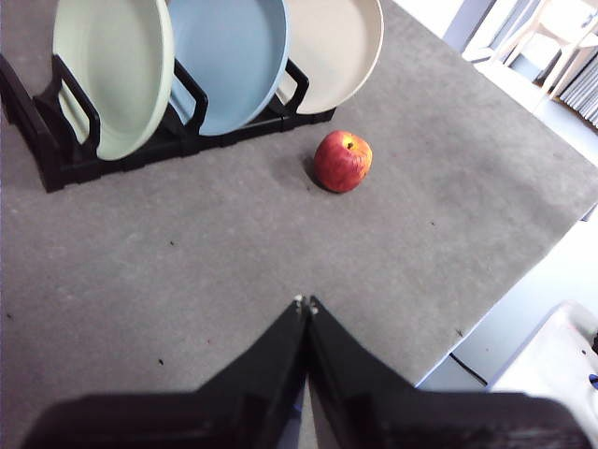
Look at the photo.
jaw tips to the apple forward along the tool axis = 39.5 cm
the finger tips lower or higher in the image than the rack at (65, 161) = lower
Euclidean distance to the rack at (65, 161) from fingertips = 39.6 cm
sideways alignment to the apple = 4.5 cm right
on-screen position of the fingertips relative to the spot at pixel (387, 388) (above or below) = above
